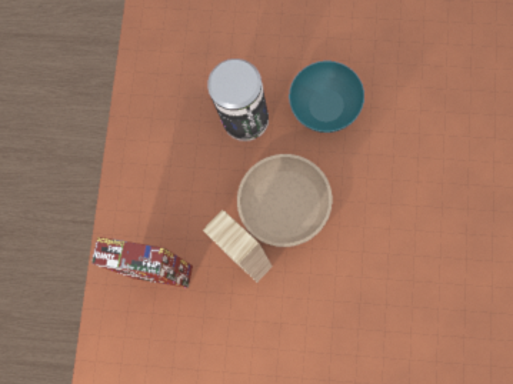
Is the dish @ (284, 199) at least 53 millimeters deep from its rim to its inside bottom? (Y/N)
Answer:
N
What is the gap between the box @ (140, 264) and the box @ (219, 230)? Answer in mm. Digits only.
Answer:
51
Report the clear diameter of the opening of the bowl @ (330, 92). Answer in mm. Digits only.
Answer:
100
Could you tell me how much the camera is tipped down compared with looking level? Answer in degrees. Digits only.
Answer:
74
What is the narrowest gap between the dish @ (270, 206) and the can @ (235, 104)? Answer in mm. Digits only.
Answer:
41
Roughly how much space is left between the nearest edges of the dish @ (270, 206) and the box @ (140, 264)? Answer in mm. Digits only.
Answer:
88
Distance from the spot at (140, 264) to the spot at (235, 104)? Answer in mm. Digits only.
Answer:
224
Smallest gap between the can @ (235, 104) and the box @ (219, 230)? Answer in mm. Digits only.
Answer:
142
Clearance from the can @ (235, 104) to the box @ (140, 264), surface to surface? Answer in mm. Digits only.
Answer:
188
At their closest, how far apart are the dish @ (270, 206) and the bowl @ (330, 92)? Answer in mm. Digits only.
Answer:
41
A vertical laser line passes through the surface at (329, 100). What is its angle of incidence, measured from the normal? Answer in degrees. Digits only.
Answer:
0
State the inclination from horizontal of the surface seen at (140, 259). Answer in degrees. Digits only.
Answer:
0
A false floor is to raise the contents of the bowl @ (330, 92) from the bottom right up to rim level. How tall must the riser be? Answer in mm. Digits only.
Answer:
32
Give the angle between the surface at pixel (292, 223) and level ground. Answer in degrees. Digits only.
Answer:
0
